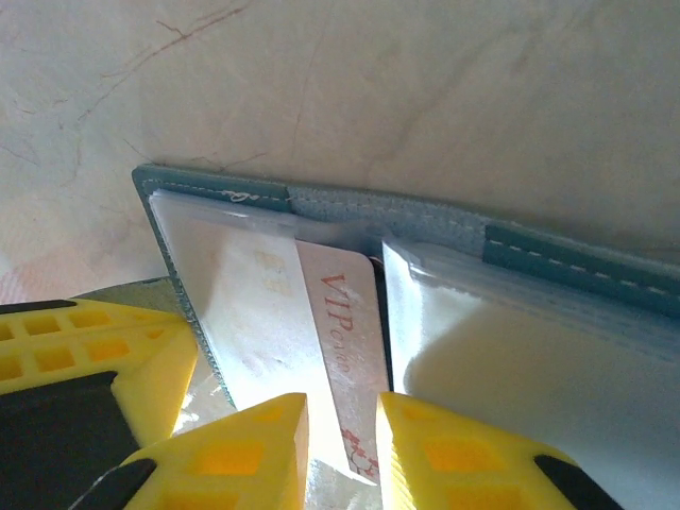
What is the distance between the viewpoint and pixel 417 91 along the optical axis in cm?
6.5

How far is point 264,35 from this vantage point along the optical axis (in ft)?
0.247

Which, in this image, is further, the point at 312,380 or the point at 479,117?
the point at 312,380

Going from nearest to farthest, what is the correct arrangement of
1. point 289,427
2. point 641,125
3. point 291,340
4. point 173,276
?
point 641,125 < point 289,427 < point 291,340 < point 173,276

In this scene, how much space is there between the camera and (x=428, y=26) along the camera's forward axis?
0.195 ft

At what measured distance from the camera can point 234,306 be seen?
0.118 m

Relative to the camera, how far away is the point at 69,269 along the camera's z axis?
21.0 cm

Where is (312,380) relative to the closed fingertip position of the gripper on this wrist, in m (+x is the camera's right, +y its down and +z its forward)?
(-0.008, -0.001, 0.021)

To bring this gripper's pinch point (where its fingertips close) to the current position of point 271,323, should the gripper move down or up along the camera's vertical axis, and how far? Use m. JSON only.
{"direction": "up", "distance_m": 0.017}

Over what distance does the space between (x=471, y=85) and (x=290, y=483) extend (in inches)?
2.64

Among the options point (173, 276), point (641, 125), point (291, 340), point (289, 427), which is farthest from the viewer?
point (173, 276)

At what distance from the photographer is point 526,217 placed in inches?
2.62

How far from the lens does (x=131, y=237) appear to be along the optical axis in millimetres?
150

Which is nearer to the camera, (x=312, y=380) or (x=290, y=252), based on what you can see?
(x=290, y=252)

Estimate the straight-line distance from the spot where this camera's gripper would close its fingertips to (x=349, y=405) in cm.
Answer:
1.8

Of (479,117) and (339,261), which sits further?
(339,261)

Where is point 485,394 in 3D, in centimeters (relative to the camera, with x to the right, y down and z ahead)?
(2.8, 2.6, 7.8)

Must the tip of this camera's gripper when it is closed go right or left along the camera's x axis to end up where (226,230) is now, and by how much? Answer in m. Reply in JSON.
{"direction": "left", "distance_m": 0.028}

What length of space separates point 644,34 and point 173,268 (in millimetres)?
120

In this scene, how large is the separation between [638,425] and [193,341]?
12.1 centimetres

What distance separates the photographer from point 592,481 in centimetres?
5.6

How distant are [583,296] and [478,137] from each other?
1.15 inches

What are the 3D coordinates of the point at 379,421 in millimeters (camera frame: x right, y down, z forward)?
(9, 33, 84)

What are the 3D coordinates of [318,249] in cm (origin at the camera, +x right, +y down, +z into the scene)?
(-0.3, -0.2, 8.6)

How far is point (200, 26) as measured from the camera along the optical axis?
0.269 feet

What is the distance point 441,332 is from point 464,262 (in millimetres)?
14

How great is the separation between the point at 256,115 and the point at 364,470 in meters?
0.104
